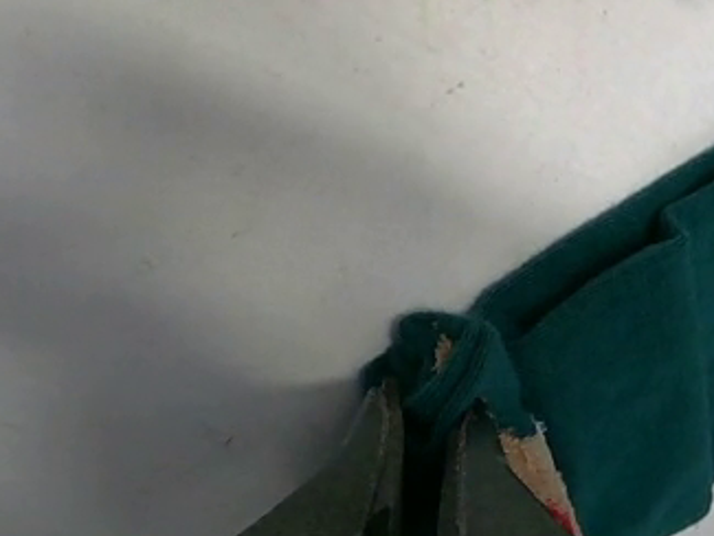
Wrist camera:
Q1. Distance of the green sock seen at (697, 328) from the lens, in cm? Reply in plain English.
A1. The green sock seen at (697, 328) appears at a camera distance of 18.7 centimetres.

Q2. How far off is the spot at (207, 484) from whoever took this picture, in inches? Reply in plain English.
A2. From the viewpoint of this photo, the spot at (207, 484) is 5.7 inches away.

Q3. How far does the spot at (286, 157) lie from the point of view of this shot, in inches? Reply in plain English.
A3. The camera is separated from the spot at (286, 157) by 5.4 inches.

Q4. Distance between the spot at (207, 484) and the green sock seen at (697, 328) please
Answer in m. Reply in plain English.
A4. The green sock seen at (697, 328) lies at a distance from the spot at (207, 484) of about 0.113 metres.

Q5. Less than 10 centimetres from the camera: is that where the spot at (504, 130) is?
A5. nope

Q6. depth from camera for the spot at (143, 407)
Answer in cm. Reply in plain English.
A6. The depth of the spot at (143, 407) is 13.5 centimetres.

